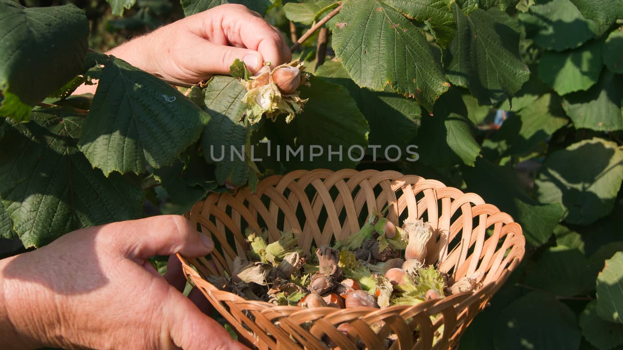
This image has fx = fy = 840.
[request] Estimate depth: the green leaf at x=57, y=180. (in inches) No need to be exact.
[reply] 21 in
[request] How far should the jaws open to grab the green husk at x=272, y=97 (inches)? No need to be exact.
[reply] 2 in
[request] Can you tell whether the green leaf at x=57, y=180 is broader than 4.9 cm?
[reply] yes
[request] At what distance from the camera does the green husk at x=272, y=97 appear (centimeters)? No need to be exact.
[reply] 55 cm
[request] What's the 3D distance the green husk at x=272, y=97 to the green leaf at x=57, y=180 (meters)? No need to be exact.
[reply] 0.15 m
